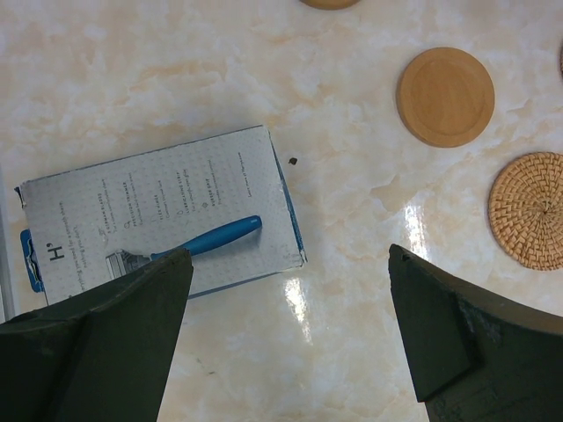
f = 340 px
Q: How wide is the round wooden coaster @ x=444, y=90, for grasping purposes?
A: 8.9 cm
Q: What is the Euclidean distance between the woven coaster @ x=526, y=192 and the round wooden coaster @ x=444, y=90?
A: 12.0 cm
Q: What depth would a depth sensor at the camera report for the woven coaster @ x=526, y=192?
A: 30.9 cm
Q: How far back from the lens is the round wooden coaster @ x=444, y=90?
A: 30.5 cm
